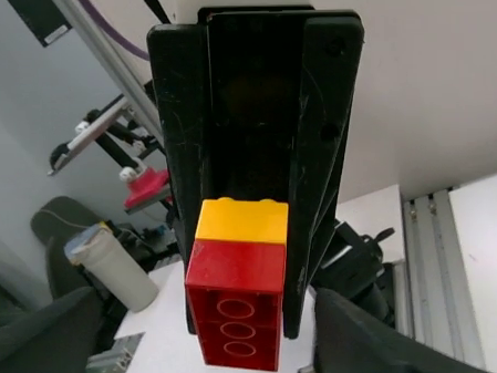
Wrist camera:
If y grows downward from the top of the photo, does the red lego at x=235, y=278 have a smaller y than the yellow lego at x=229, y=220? No
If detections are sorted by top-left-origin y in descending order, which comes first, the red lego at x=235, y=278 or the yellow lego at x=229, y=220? The red lego
